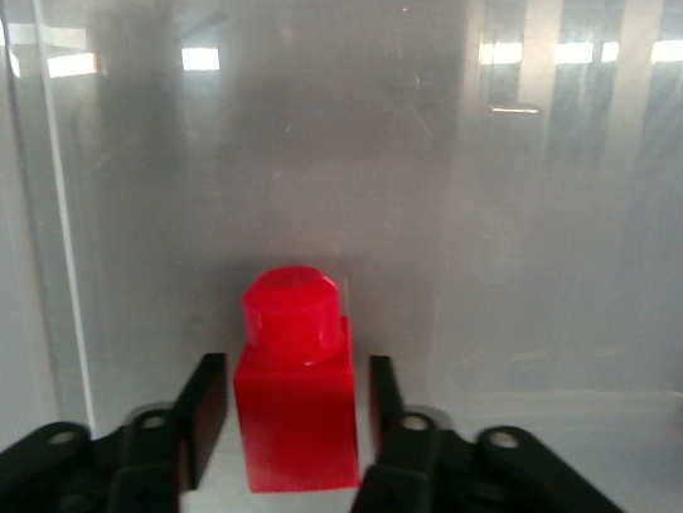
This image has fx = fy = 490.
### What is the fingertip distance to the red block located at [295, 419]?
Estimated at 4.0 centimetres.

